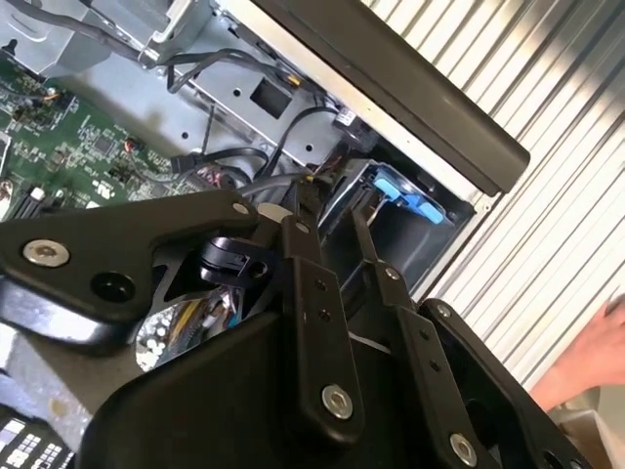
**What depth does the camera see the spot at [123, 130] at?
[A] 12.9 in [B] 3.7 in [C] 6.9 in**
[A]

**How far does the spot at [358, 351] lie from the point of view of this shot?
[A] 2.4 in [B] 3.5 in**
[B]

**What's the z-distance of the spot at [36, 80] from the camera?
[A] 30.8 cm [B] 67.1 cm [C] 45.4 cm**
[A]

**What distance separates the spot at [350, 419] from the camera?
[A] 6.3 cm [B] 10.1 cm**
[A]

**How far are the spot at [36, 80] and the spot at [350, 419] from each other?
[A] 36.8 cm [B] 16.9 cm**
[A]

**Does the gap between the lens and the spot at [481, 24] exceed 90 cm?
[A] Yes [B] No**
[B]

